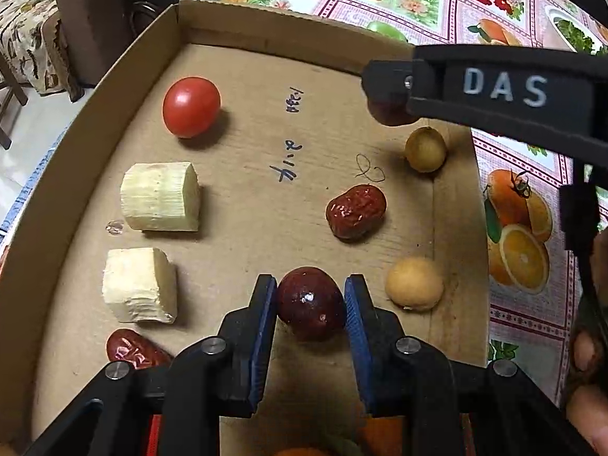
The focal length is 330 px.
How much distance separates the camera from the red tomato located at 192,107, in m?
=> 0.157m.
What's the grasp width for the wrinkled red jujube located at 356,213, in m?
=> 0.032m.
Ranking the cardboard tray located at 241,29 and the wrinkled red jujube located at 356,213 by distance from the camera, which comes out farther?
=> The cardboard tray.
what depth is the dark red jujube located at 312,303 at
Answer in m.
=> 0.111m.
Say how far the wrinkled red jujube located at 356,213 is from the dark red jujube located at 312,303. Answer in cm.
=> 5.4cm.
